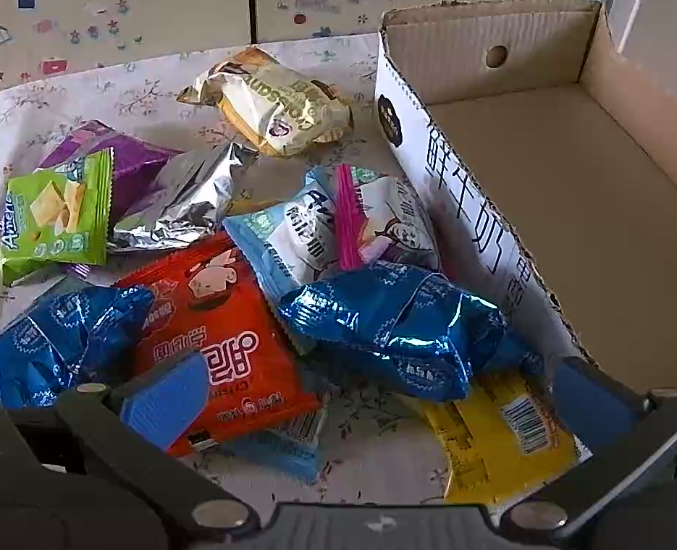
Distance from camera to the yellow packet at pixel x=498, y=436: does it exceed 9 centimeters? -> yes
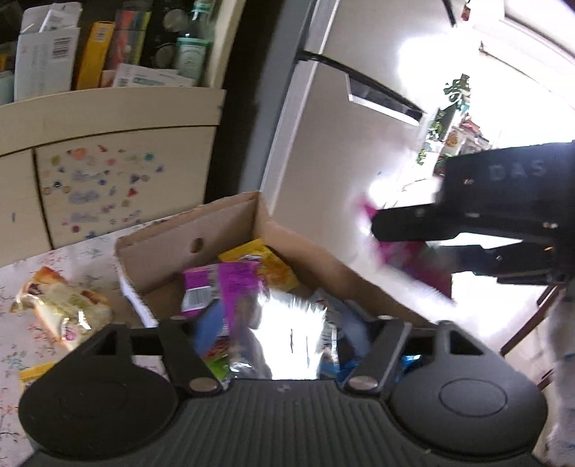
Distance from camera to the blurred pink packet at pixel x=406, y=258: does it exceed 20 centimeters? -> no
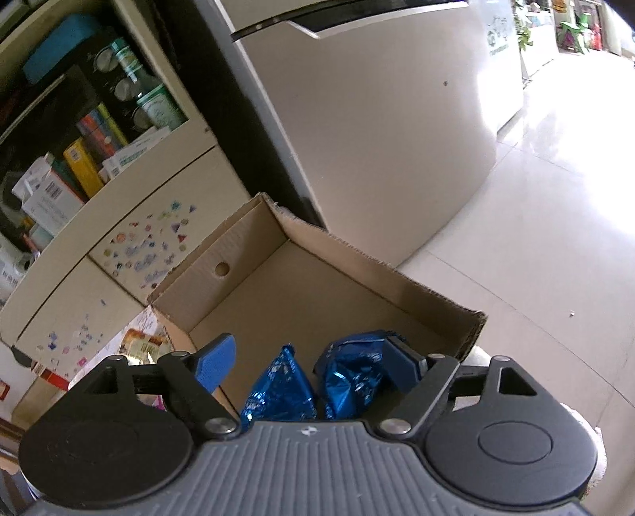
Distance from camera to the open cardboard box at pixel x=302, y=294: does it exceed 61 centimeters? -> no
